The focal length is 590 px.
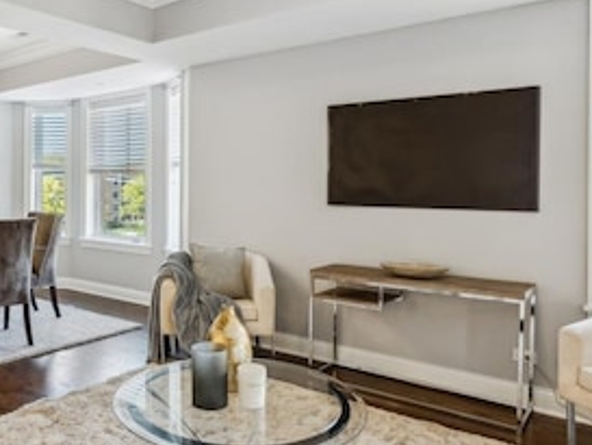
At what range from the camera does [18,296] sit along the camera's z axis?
4169 millimetres

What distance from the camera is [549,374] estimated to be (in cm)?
366

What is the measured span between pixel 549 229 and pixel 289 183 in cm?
166

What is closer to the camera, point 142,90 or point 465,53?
point 465,53

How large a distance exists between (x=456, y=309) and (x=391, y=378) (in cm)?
63

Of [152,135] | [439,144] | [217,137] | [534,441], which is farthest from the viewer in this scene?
[152,135]

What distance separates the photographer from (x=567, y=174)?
3546 mm

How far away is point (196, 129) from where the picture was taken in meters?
4.77

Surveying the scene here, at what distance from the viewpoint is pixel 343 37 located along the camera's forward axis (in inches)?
161

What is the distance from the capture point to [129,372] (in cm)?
378

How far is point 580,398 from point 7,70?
18.2 feet

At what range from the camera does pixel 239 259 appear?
4.29 metres

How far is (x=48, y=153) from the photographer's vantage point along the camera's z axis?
6564mm

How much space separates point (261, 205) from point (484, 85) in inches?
67.6

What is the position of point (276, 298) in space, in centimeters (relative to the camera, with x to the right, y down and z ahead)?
(-18, 56, 453)

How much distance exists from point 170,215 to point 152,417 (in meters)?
3.92

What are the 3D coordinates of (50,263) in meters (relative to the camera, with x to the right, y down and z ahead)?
(-2.21, 0.37, 4.98)

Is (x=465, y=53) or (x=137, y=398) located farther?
(x=465, y=53)

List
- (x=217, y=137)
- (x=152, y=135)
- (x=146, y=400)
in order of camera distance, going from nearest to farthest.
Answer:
(x=146, y=400), (x=217, y=137), (x=152, y=135)

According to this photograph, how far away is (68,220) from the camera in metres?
6.53

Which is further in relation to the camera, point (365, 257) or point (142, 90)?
point (142, 90)

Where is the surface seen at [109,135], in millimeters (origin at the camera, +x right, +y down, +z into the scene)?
(-2083, -968, 6223)

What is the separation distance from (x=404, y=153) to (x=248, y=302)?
142 centimetres
